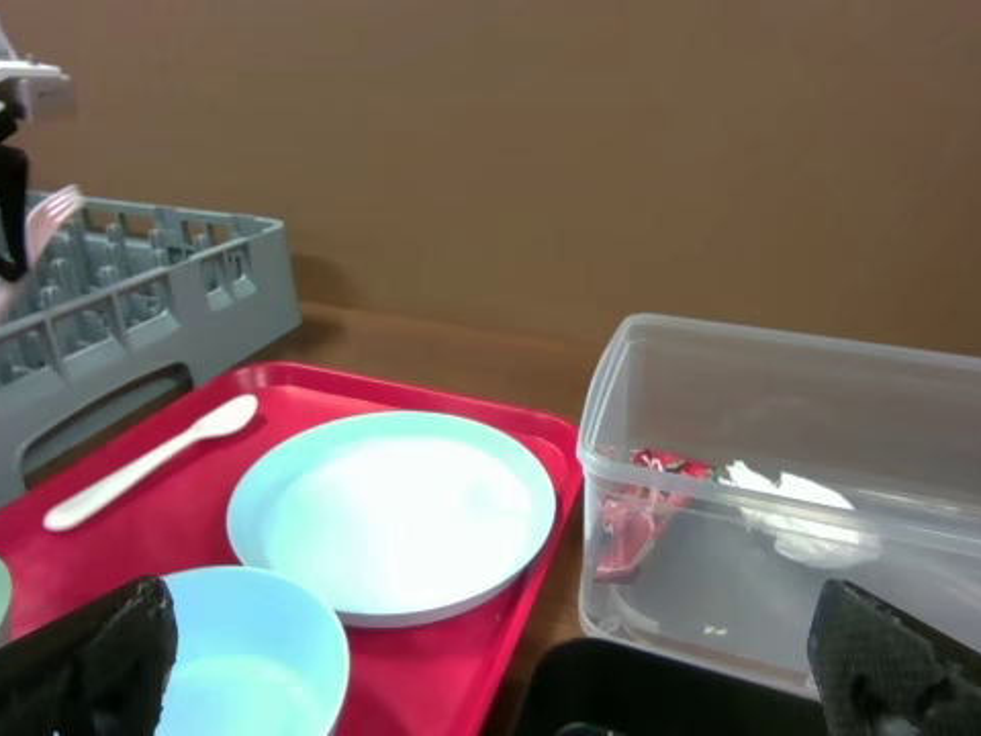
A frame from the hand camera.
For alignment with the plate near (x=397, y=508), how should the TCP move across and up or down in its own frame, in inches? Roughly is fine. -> Left: 2in / down: 7in.
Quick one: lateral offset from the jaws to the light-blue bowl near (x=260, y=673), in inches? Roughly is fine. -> Left: 4in.
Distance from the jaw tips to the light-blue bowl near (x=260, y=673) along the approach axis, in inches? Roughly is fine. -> 5in.
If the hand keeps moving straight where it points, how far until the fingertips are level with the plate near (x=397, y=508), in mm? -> 255mm.
